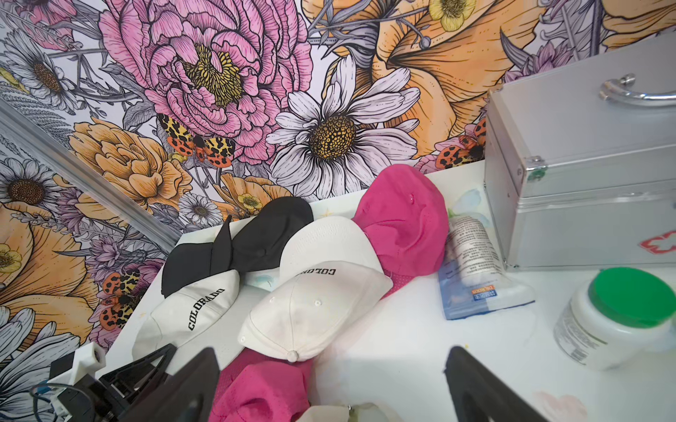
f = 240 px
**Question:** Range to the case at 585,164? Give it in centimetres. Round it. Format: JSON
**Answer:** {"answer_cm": 19}

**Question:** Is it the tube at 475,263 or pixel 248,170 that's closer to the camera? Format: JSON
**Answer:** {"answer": "tube at 475,263"}

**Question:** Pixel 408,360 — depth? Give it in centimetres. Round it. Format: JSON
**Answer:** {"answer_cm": 29}

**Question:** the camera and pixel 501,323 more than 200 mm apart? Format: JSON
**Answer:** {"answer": true}

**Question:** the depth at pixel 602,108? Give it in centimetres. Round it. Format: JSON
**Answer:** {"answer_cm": 21}

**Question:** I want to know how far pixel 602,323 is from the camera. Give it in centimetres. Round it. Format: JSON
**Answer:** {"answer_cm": 18}

